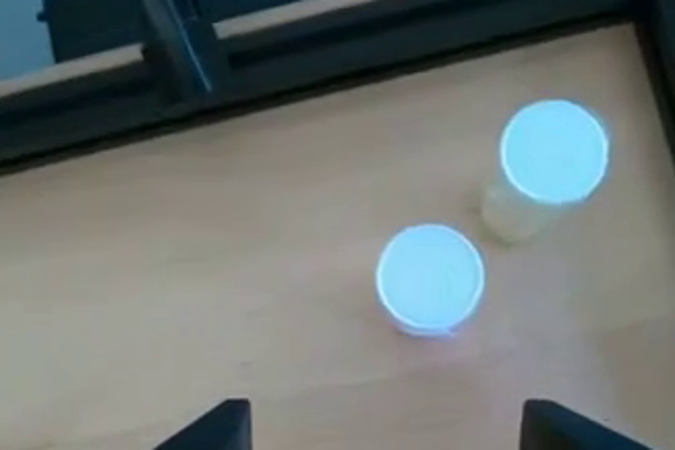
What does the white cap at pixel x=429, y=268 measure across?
about 2.7cm
